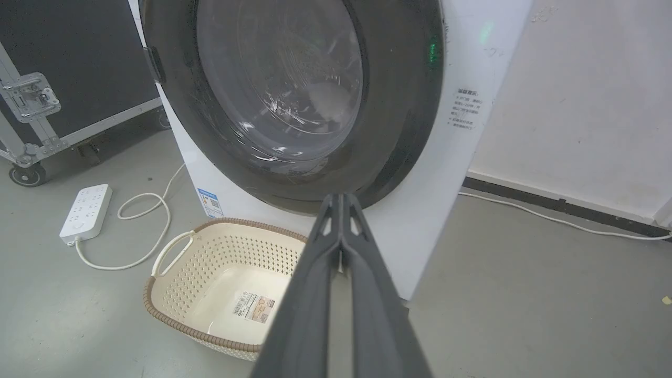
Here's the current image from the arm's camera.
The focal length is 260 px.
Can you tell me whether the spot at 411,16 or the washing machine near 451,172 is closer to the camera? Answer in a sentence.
Looking at the spot at 411,16 and the washing machine near 451,172, the camera sits closer to the spot at 411,16.

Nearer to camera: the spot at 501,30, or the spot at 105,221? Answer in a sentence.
Of the spot at 501,30 and the spot at 105,221, the shallower in depth is the spot at 501,30.

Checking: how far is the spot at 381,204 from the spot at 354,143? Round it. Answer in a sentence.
The segment joining the spot at 381,204 and the spot at 354,143 has a length of 14cm.

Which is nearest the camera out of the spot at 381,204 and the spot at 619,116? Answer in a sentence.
Between the spot at 619,116 and the spot at 381,204, the nearer to the camera turns out to be the spot at 381,204.

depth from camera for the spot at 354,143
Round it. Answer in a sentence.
From the look of it, the spot at 354,143 is 35cm from the camera.

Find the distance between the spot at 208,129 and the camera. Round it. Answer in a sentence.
Along the camera's viewing axis, the spot at 208,129 is 49cm out.

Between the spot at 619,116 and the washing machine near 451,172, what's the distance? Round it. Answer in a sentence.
The vector from the spot at 619,116 to the washing machine near 451,172 has a length of 67cm.

